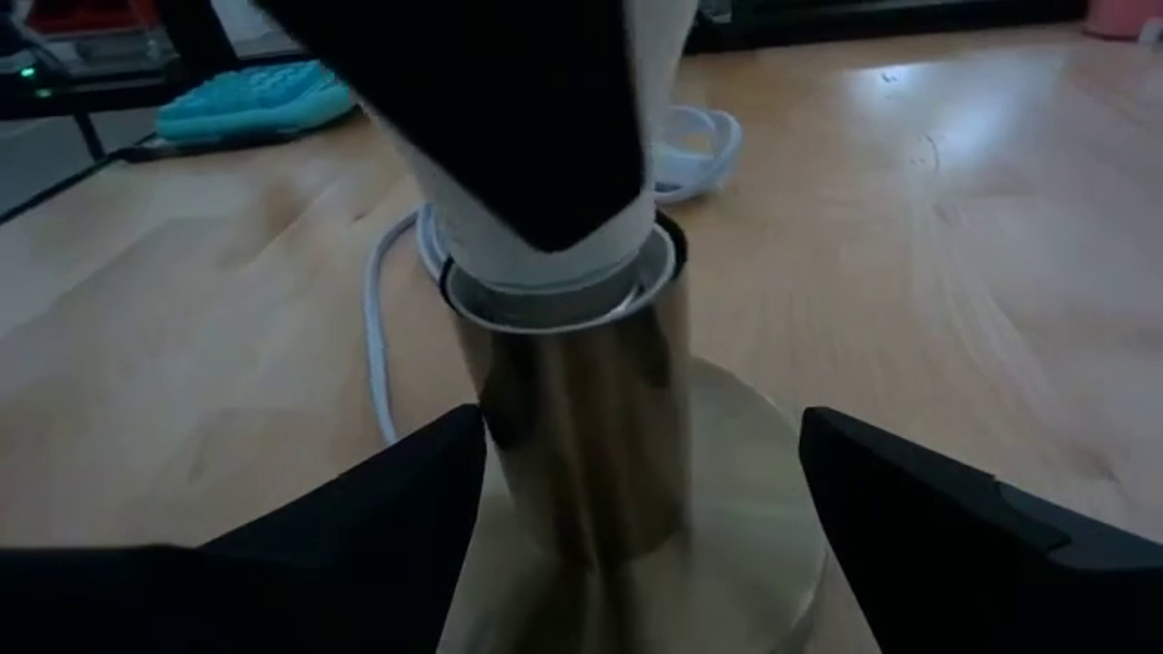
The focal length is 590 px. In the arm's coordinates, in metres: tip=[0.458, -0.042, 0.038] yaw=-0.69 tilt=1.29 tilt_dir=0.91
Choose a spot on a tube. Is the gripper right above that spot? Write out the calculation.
Tube: pixel (582, 418)
Going straight down, the gripper lands at: (643, 431)
Error right in the image ≈ -0.010 m
Error up in the image ≈ -0.010 m, after correcting for the viewing angle (in raw pixels, the point is above the landing spot)
Image right, in the arm's axes = (cos(yaw), sin(yaw)) = (cos(-0.69), sin(-0.69)) = (0.771, -0.637)
Image up, in the arm's axes = (-sin(yaw), cos(yaw)) = (0.637, 0.771)
Move = error right · image right + error up · image up = -0.010 · (0.771, -0.637) + (-0.010) · (0.637, 0.771) = (-0.014, -0.001) m
Target = tip + move = (0.458, -0.042) + (-0.014, -0.001) = (0.444, -0.043) m
Length of the move = √((-0.014)² + (-0.001)²) = 0.014 m
Lined up (within 0.02 m)? 0.014 < 0.02, so yes
